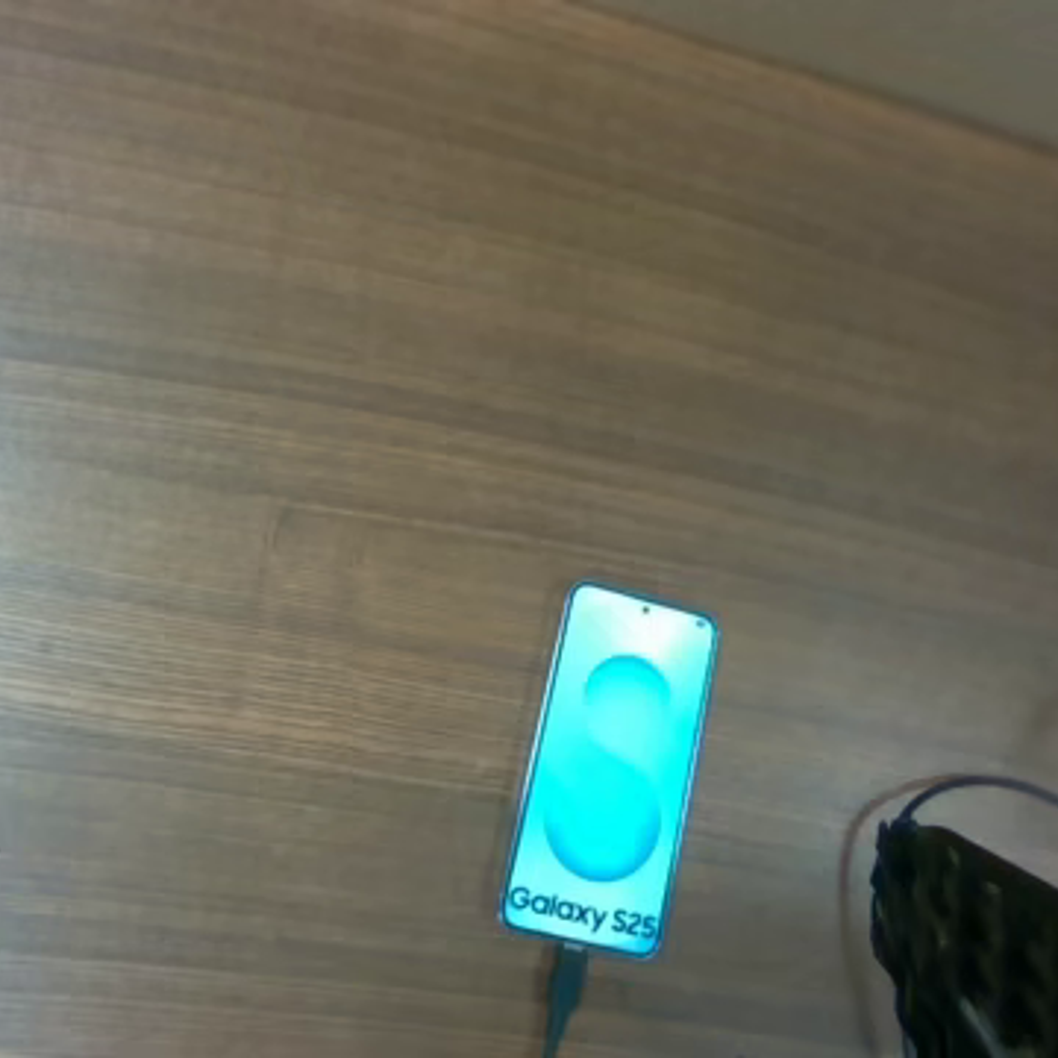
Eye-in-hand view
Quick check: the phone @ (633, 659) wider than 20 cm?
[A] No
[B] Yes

A

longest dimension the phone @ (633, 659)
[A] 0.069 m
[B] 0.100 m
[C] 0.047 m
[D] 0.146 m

D

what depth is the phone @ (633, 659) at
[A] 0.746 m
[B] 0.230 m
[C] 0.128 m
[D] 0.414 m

D

